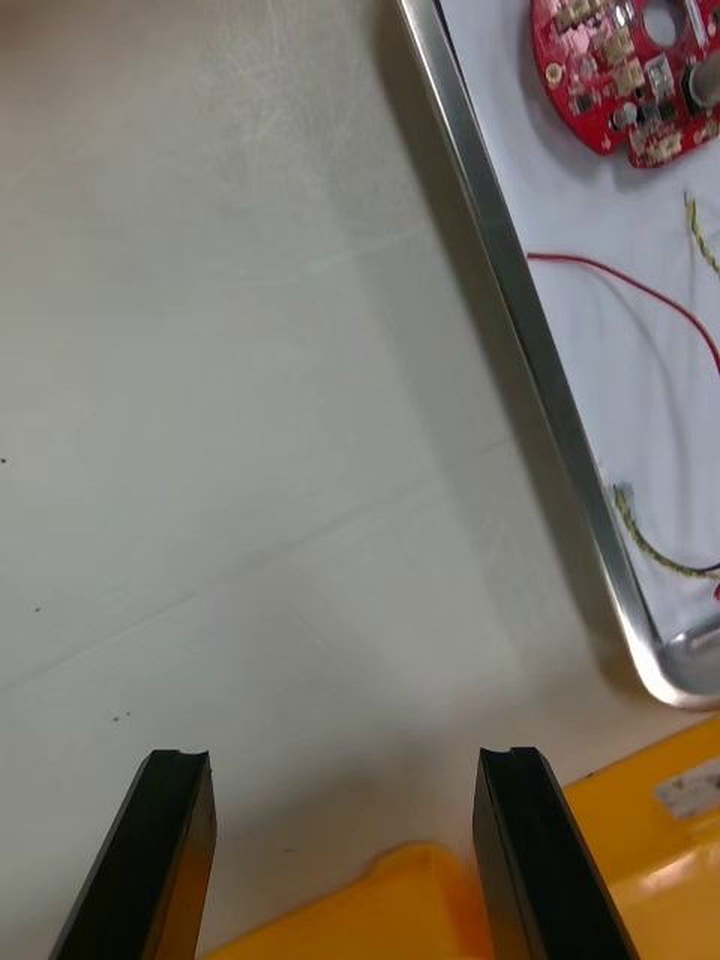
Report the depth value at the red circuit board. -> 21.9 cm
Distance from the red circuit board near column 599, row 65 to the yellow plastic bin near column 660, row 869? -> 31.2 cm
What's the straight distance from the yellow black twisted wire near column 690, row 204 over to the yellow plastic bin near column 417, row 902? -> 33.0 cm
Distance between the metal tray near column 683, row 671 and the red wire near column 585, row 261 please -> 19.1 cm
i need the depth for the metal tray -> 27.4 cm
